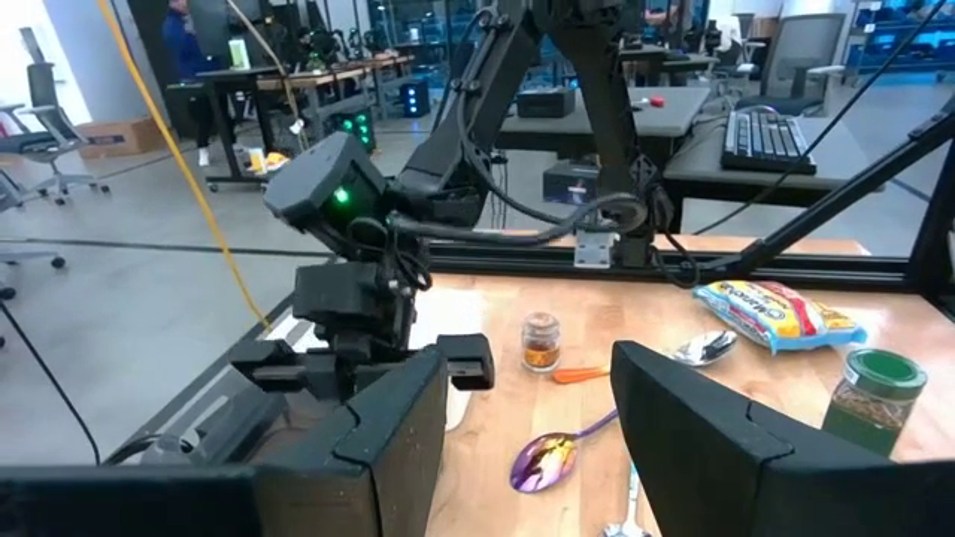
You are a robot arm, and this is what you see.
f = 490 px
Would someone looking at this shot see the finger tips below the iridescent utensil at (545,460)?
No.
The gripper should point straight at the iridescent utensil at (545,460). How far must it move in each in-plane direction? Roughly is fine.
Needs 4 cm to the right and 23 cm down to point at the iridescent utensil at (545,460).
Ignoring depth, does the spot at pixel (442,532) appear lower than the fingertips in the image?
Yes.
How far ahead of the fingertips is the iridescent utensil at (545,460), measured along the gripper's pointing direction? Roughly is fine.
Around 23 cm forward.
